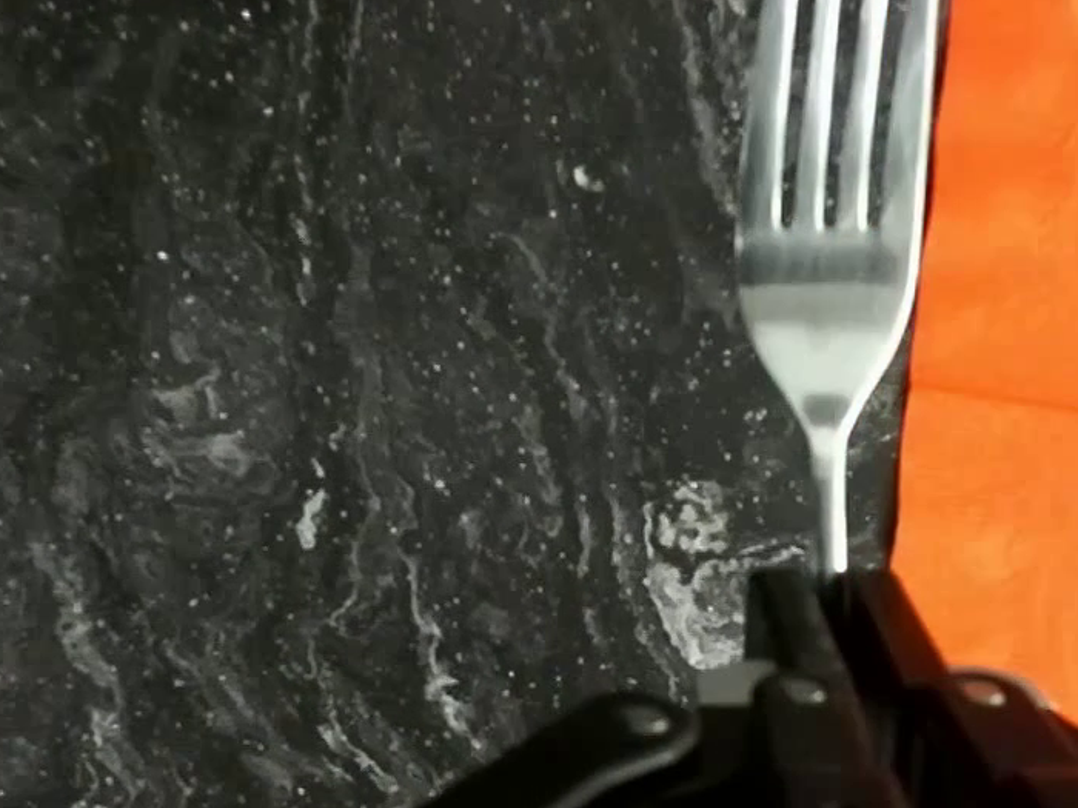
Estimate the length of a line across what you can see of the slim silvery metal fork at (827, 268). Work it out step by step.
True size ~ 2.7 cm
Edge pixels: (738, 260), (917, 276)
Size in the image = sqrt((917 - 738)**2 + (276 - 260)**2) = 180 px
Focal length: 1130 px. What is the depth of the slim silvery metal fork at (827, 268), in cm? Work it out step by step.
Distance = focal length * true size / size in the image = 1130 * 2.7 / 180 = 16.9 cm
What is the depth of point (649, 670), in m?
0.254
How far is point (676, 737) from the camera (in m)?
0.120
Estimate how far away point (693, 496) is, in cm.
25.8
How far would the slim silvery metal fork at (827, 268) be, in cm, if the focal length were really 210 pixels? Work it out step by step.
Distance = focal length * true size / size in the image = 210 * 2.7 / 180 = 3.1 cm
